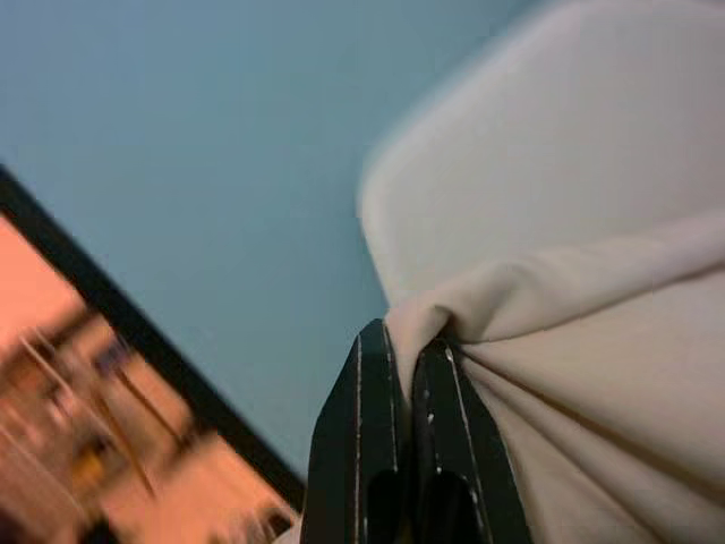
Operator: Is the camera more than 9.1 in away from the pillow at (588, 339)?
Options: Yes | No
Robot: No
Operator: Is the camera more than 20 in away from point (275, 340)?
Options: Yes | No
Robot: No
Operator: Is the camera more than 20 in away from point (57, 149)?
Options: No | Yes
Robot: No
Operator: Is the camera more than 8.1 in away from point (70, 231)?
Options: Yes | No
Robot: Yes
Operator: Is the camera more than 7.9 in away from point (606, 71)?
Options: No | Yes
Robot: Yes
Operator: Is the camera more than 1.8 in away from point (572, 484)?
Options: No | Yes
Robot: Yes
